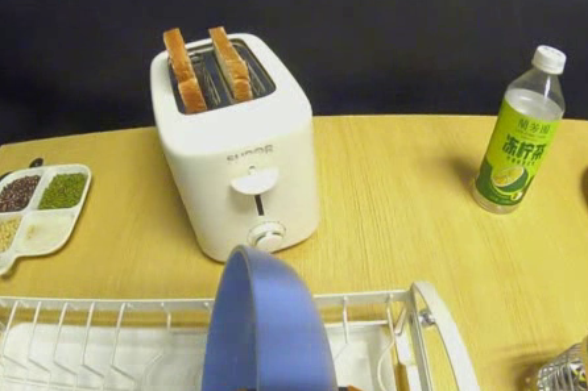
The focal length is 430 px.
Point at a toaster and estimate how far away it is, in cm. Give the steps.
Pixel: (236, 154)
Edges: (166, 158), (312, 130)
Size in the image = sqrt((312 - 166)^2 + (158 - 130)^2) = 149 px
Real size: about 11.3 cm
Distance = focal length * real size / size in the image = 430 * 11.3 / 149 = 32.6 cm
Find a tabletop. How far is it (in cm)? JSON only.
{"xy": [422, 207], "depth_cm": 46.2}
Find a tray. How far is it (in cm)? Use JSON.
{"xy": [33, 209], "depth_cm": 44.7}
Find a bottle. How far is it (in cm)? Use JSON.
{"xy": [521, 134], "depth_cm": 36.4}
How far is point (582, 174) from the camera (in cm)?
50.2
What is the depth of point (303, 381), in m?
0.12
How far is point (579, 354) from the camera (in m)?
0.25
